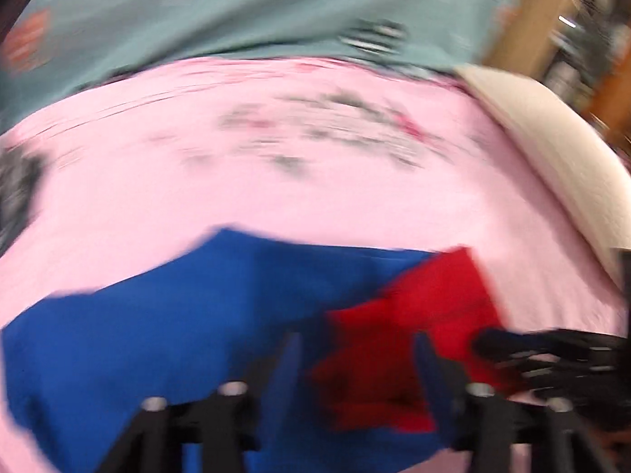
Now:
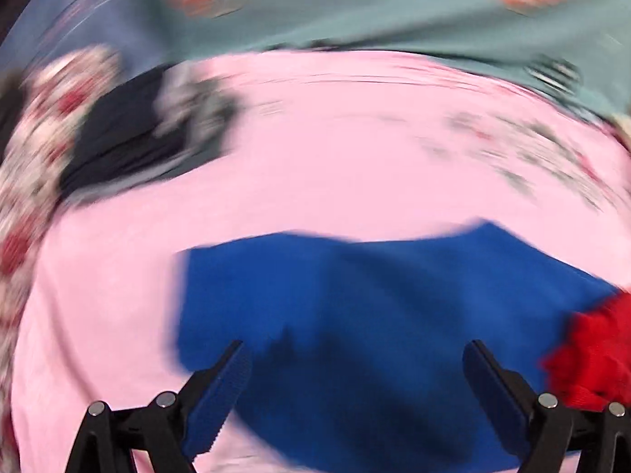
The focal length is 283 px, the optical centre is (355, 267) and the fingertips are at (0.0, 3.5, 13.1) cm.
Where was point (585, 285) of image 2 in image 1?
[373, 263]
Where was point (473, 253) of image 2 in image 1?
[205, 268]
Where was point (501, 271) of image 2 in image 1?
[236, 279]
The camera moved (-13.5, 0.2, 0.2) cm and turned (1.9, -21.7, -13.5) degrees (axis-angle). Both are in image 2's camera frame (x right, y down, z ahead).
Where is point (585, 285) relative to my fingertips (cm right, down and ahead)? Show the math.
Same point in image 1: (373, 263)
Lens distortion: too large to triangulate
Depth by eye ≈ 22.2 cm
Right of the camera ≈ 24.2 cm
Down from the camera ≈ 1.9 cm
Offset = (right, down, depth) - fingertips = (24.2, 1.9, 22.2) - (0.0, 3.5, 13.1) = (24.2, -1.6, 9.1) cm
Would closing now pinch that exact spot? no
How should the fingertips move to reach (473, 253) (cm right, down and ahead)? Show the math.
Same point in image 1: (205, 268)
Lens distortion: too large to triangulate
Depth by eye ≈ 22.8 cm
Right of the camera ≈ 10.2 cm
Down from the camera ≈ -1.2 cm
Offset = (right, down, depth) - fingertips = (10.2, -1.2, 22.8) - (0.0, 3.5, 13.1) = (10.2, -4.7, 9.7) cm
Would closing now pinch that exact spot? no
